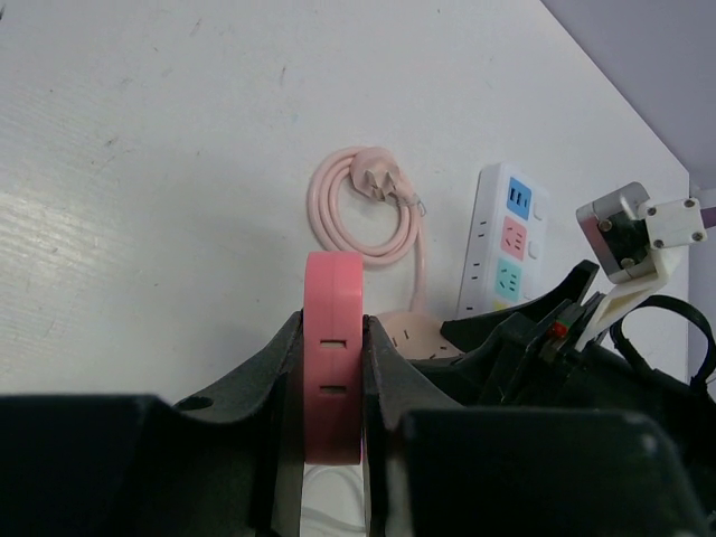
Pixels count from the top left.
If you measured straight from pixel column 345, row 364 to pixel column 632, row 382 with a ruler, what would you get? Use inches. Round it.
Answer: Straight line: 7 in.
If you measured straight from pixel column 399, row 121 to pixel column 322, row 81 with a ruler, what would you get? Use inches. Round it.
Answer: Straight line: 3 in.
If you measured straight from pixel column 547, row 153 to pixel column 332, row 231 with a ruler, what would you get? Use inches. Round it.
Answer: Straight line: 13 in.
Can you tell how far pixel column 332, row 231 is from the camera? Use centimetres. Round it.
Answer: About 33 cm from the camera.
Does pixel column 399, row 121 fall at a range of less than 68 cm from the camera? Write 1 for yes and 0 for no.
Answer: 1
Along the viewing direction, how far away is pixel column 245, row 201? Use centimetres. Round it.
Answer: Approximately 30 cm.
